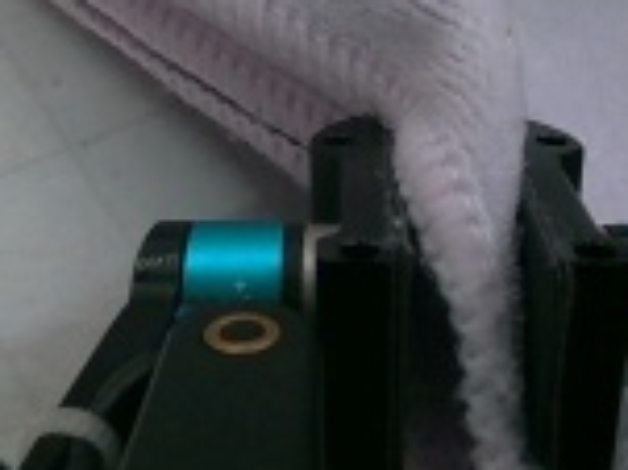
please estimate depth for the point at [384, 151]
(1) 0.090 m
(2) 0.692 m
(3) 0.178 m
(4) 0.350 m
1
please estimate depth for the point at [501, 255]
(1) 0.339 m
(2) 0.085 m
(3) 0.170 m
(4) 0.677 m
2
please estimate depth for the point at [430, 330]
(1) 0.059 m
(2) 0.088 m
2
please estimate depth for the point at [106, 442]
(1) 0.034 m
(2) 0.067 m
2
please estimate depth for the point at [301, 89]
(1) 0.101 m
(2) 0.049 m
1
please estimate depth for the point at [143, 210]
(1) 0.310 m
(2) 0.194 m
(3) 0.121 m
3
